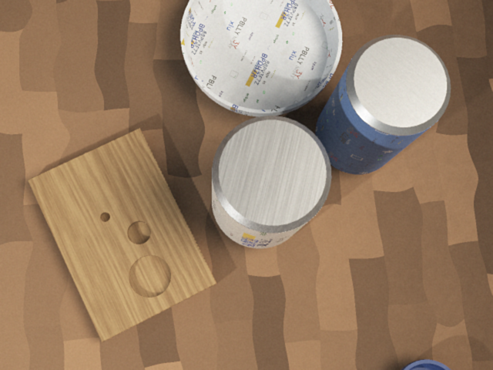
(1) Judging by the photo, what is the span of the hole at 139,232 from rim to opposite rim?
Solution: ~1.8 cm
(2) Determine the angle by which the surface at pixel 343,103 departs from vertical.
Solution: ~0°
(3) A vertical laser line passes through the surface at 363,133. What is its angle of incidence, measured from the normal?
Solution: ~90°
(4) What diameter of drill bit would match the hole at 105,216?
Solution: ~0.7 cm
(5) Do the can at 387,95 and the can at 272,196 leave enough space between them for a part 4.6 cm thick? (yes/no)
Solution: no
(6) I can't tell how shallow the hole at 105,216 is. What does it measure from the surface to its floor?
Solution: ~0.5 cm
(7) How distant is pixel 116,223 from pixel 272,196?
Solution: ~14.6 cm
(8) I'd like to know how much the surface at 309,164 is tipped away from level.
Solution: ~0°
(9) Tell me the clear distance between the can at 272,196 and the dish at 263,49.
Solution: ~2.7 cm
